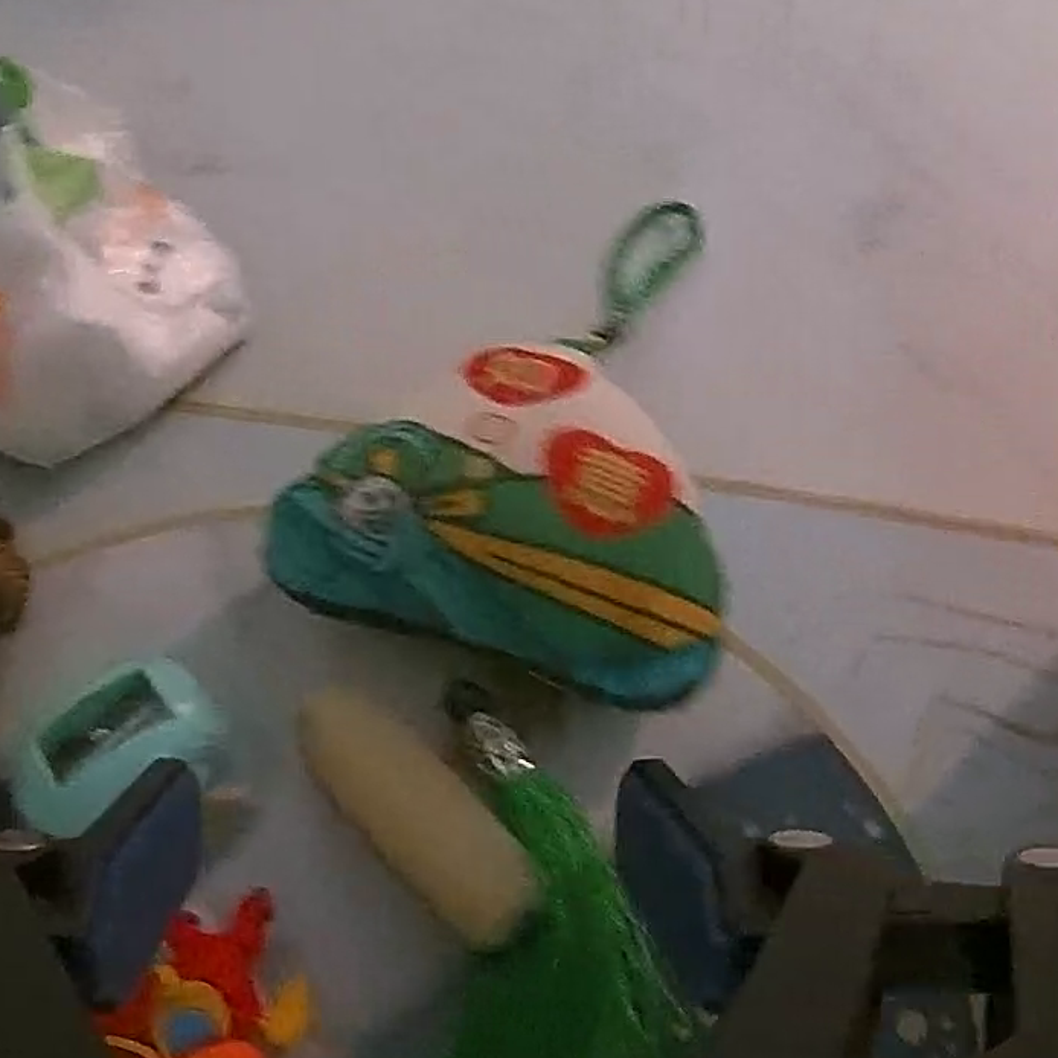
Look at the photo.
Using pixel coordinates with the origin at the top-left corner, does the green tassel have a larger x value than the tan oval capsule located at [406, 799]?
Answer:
yes
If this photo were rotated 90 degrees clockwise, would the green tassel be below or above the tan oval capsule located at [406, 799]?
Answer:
below
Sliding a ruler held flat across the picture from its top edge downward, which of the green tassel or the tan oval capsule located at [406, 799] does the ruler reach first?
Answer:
the tan oval capsule
